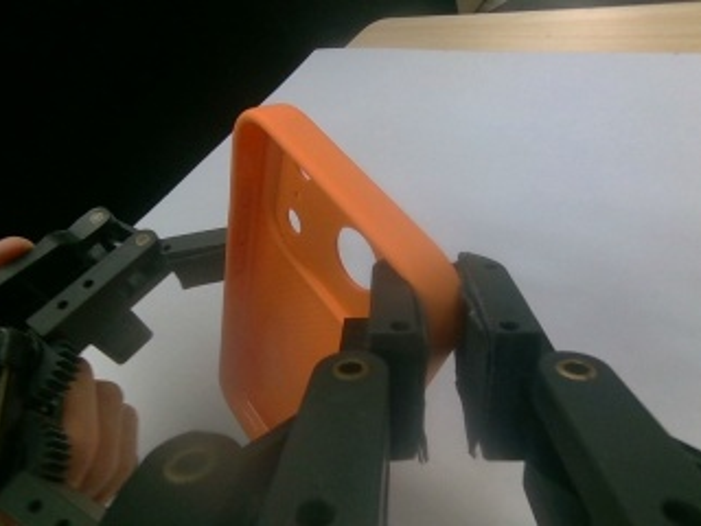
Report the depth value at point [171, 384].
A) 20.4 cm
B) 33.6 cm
B) 33.6 cm
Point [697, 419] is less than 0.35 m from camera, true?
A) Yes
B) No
A) Yes
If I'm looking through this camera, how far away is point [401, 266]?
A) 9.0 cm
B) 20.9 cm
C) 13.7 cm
A) 9.0 cm
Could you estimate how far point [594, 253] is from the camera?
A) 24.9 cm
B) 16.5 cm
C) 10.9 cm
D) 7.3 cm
A) 24.9 cm
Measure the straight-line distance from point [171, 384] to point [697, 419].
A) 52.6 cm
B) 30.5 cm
B) 30.5 cm
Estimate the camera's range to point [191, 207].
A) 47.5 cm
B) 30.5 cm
A) 47.5 cm
